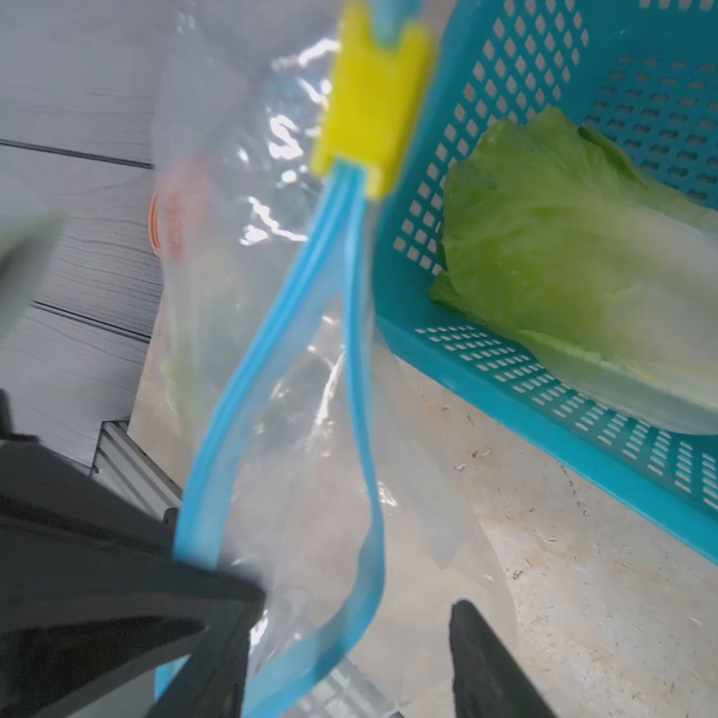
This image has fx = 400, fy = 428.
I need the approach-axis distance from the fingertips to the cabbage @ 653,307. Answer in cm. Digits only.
10

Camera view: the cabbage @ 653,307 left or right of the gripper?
right

